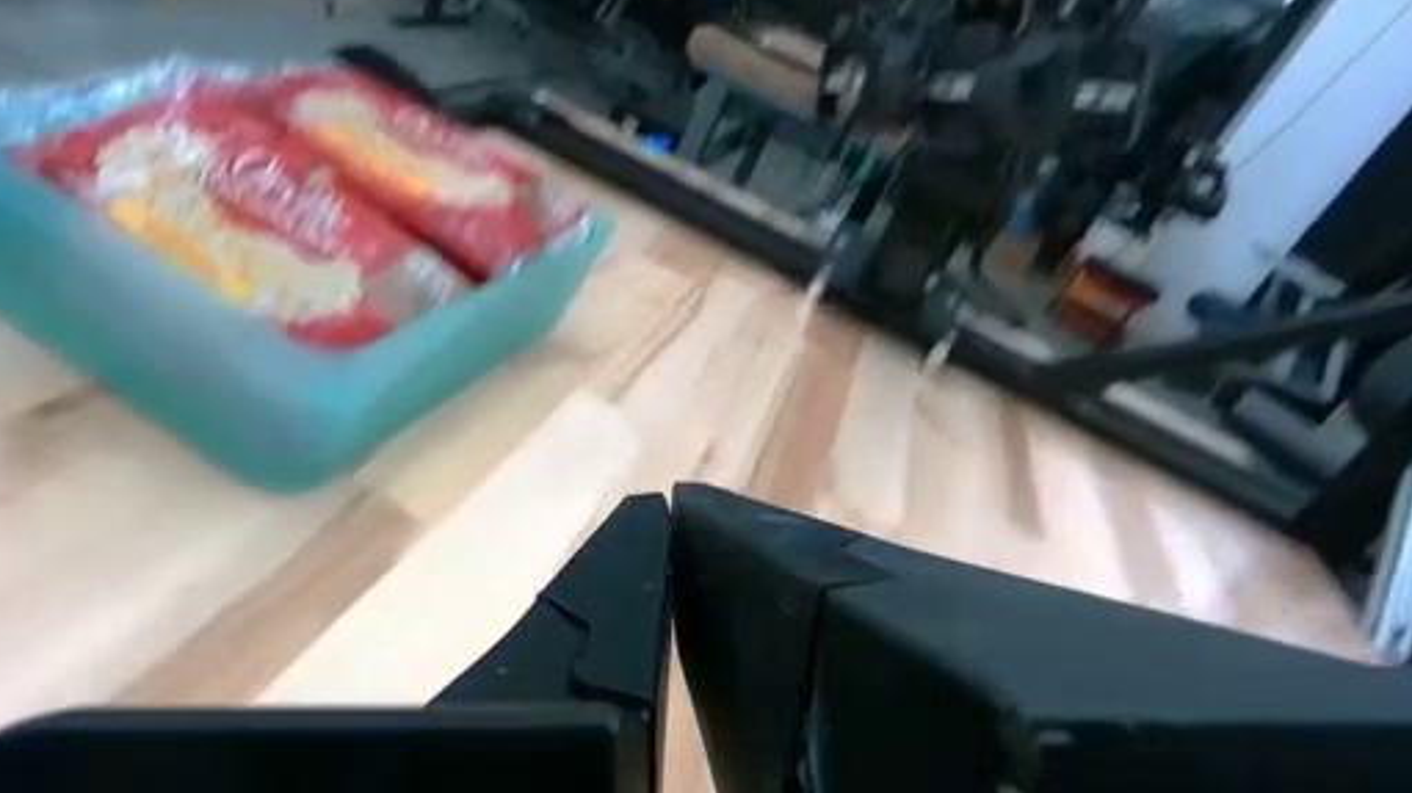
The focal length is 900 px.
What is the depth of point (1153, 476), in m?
0.683
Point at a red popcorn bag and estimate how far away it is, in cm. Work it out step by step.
Location: (216, 189)
Endpoints: (112, 118), (407, 319)
Apparent size = √((407 − 112)² + (319 − 118)²) = 357 px
Actual size ≈ 14.1 cm
Distance from the camera = focal length × actual size ÷ apparent size = 900 × 14.1 ÷ 357 = 35.5 cm
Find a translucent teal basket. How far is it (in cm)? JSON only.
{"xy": [283, 407], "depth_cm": 30.2}
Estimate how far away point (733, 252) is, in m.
0.762
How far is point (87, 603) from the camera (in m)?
0.251
